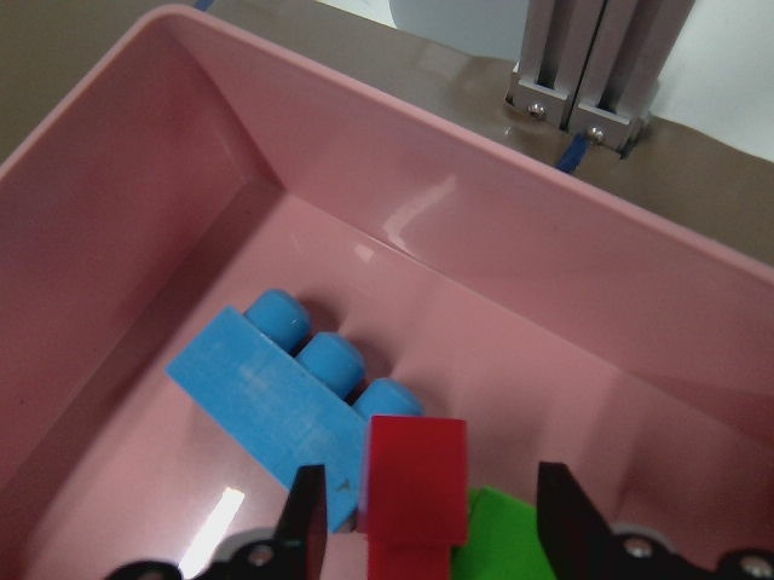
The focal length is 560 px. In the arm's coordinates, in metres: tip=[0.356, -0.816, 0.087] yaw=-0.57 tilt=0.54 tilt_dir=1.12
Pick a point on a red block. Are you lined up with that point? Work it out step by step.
Red block: pixel (417, 482)
Going straight down, the gripper lands at: (430, 492)
Gap right in the image ≈ -0.002 m
Gap up in the image ≈ 0.002 m
Image right, in the arm's axes = (cos(yaw), sin(yaw)) = (cos(-0.57), sin(-0.57)) = (0.842, -0.540)
Image up, in the arm's axes = (-sin(yaw), cos(yaw)) = (0.540, 0.842)
Move = gap right × image right + gap up × image up = -0.002 × (0.842, -0.540) + 0.002 × (0.540, 0.842) = (-0.001, 0.003) m
Target = tip + move = (0.356, -0.816) + (-0.001, 0.003) = (0.355, -0.813) m
Distance to move = √((-0.001)² + 0.003²) = 0.003 m
Lined up (within 0.02 m)? 0.003 < 0.02, so yes
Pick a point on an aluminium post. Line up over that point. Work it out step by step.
Aluminium post: pixel (587, 59)
Going straight down, the gripper lands at: (430, 492)
Gap right in the image ≈ 0.078 m
Gap up in the image ≈ 0.178 m
Image right, in the arm's axes = (cos(yaw), sin(yaw)) = (cos(-0.57), sin(-0.57)) = (0.842, -0.540)
Image up, in the arm's axes = (-sin(yaw), cos(yaw)) = (0.540, 0.842)
Move = gap right × image right + gap up × image up = 0.078 × (0.842, -0.540) + 0.178 × (0.540, 0.842) = (0.162, 0.108) m
Target = tip + move = (0.356, -0.816) + (0.162, 0.108) = (0.518, -0.708) m
Distance to move = √(0.162² + 0.108²) = 0.195 m
Lined up before the move (within 0.02 m)? 0.195 ≥ 0.02, so no
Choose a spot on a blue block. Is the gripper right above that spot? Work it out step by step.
Blue block: pixel (272, 375)
Going straight down, the gripper lands at: (430, 492)
Gap right in the image ≈ -0.062 m
Gap up in the image ≈ 0.050 m
Image right, in the arm's axes = (cos(yaw), sin(yaw)) = (cos(-0.57), sin(-0.57)) = (0.842, -0.540)
Image up, in the arm's axes = (-sin(yaw), cos(yaw)) = (0.540, 0.842)
Move = gap right × image right + gap up × image up = -0.062 × (0.842, -0.540) + 0.050 × (0.540, 0.842) = (-0.025, 0.076) m
Target = tip + move = (0.356, -0.816) + (-0.025, 0.076) = (0.331, -0.740) m
Distance to move = √((-0.025)² + 0.076²) = 0.080 m
Lined up (within 0.02 m)? 0.080 ≥ 0.02, so no
